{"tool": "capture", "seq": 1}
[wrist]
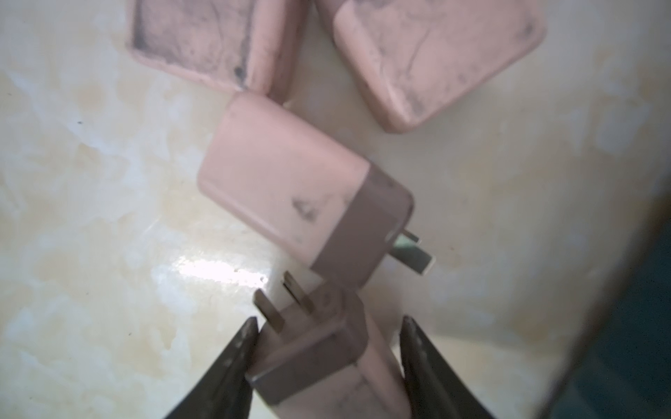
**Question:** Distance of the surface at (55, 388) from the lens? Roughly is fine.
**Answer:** about 12 cm

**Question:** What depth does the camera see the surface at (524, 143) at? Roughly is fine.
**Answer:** about 8 cm

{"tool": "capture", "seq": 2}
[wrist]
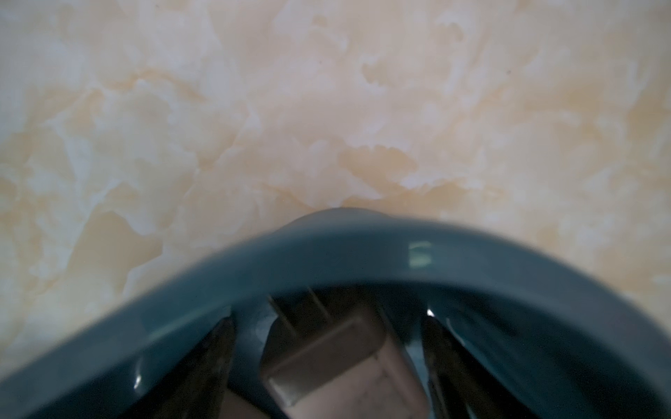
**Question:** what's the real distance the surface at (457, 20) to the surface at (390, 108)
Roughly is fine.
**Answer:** about 3 cm

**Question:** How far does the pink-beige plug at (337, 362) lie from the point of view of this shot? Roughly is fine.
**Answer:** about 7 cm

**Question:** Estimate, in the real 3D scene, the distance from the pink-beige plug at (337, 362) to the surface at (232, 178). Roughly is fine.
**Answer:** about 7 cm

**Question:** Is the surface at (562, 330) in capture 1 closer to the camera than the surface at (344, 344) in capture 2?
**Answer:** nope

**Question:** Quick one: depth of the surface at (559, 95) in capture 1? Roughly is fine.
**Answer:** about 8 cm

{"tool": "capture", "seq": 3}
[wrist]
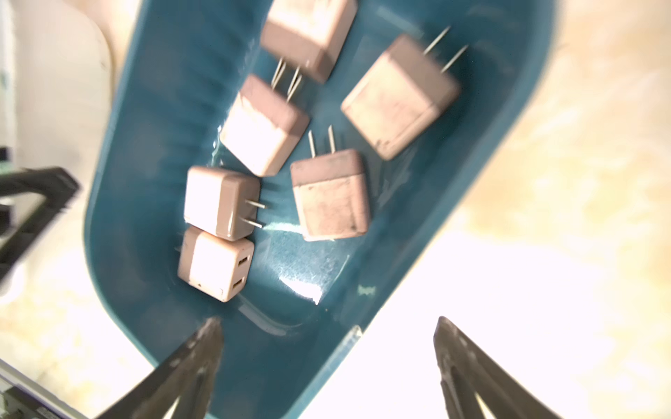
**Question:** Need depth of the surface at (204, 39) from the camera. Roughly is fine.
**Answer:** about 14 cm

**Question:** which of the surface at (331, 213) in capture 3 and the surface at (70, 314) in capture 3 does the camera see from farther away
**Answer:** the surface at (70, 314) in capture 3

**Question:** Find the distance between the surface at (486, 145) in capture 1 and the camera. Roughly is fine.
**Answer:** about 8 cm

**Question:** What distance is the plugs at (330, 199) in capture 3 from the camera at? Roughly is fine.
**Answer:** about 13 cm

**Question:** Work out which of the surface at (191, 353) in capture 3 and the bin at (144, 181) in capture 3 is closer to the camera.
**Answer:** the surface at (191, 353) in capture 3

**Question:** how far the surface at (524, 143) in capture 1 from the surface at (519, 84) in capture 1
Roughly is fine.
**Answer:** about 2 cm

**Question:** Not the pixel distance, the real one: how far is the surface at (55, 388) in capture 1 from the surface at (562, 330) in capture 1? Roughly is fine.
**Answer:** about 24 cm

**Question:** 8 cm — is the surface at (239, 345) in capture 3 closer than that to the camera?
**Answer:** nope

